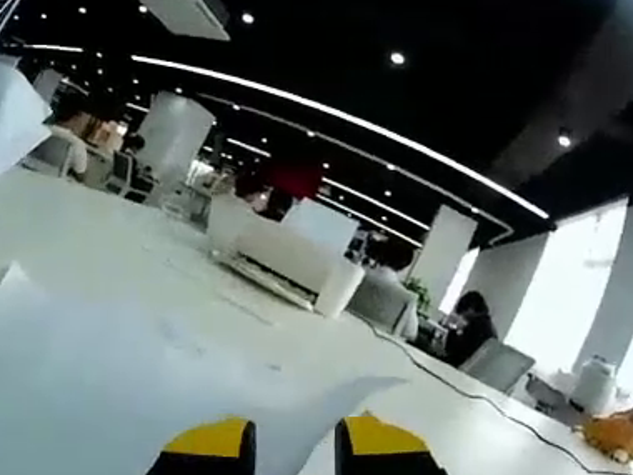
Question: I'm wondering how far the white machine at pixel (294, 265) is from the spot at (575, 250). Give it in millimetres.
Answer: 3678 millimetres

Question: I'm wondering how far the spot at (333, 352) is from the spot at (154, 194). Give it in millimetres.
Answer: 3556 millimetres

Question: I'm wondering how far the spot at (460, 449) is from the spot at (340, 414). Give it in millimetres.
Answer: 183 millimetres

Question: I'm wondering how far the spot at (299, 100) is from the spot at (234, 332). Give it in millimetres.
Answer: 4365 millimetres

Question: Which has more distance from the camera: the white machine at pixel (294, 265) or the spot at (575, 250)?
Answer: the spot at (575, 250)

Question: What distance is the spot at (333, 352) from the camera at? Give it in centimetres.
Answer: 55.2 centimetres

